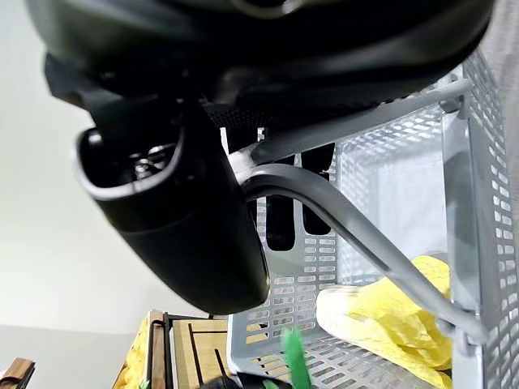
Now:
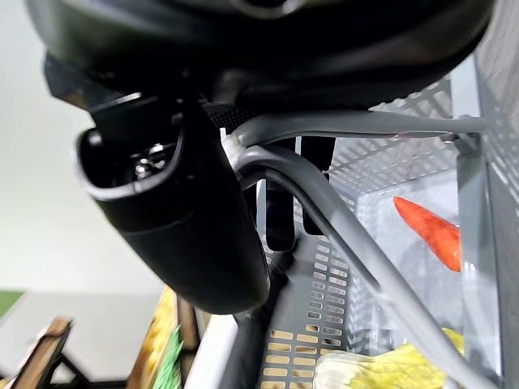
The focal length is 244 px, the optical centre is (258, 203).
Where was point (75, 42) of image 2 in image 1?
on the gripper
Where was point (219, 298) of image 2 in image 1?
on the gripper
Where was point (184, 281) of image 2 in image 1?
on the gripper
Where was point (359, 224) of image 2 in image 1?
moved
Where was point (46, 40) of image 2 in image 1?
on the gripper
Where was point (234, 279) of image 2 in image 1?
on the gripper
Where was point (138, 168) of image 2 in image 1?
on the gripper
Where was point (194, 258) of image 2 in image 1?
on the gripper
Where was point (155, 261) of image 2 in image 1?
on the gripper
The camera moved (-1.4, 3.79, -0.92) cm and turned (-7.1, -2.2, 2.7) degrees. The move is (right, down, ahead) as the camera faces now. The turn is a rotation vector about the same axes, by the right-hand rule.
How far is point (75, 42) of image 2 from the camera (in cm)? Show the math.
Same point in image 1: it moves with the camera, so can't triangulate
Depth: about 4.5 cm
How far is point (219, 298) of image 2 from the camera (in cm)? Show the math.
Same point in image 1: it moves with the camera, so can't triangulate
Depth: about 7.1 cm
